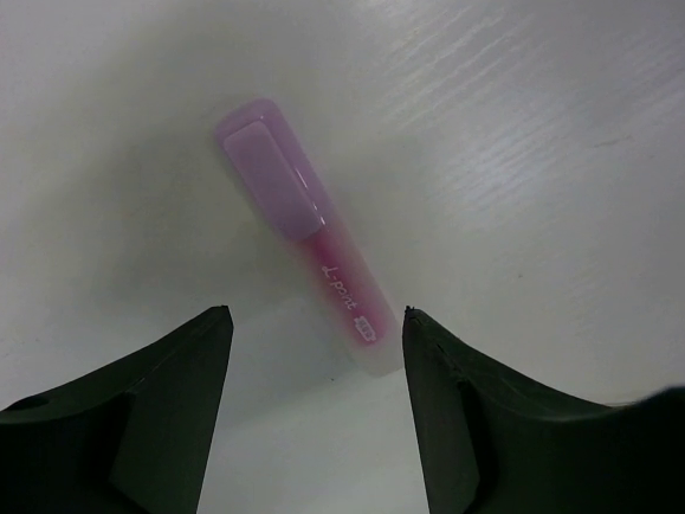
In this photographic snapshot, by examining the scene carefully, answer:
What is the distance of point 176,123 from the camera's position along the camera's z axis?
0.151 m

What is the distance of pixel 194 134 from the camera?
0.153m

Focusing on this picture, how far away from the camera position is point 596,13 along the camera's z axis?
0.477ft

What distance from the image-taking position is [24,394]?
0.648ft

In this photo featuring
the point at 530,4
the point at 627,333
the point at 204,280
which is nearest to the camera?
the point at 530,4

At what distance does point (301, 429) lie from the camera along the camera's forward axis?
0.218 metres

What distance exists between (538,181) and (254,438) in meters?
0.168

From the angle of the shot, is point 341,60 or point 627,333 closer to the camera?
point 341,60

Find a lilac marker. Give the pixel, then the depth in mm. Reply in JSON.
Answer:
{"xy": [307, 241], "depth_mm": 160}

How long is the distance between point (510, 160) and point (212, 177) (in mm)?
105

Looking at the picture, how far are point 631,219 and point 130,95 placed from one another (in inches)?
7.33

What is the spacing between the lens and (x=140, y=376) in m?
0.087

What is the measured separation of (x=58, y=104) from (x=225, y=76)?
5.4 cm

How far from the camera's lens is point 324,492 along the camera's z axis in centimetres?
24.0

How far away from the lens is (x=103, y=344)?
188mm

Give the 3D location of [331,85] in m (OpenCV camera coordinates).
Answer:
(-0.004, -0.055, 0.149)

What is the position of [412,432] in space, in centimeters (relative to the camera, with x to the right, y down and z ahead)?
(3.4, 8.5, 22.4)

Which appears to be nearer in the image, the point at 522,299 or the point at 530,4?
the point at 530,4
